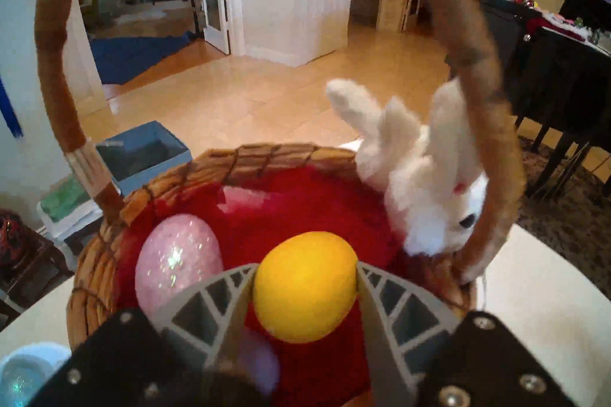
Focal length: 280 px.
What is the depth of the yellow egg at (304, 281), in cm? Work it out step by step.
Actual size ≈ 4.3 cm
Edges: (302, 343), (306, 232)
Apparent size = √((306 − 302)² + (343 − 232)²) = 111 px
Depth = focal length × actual size / apparent size = 280 × 4.3 / 111 = 10.8 cm
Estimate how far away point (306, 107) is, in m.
2.27
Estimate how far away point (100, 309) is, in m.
0.13
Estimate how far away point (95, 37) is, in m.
3.86
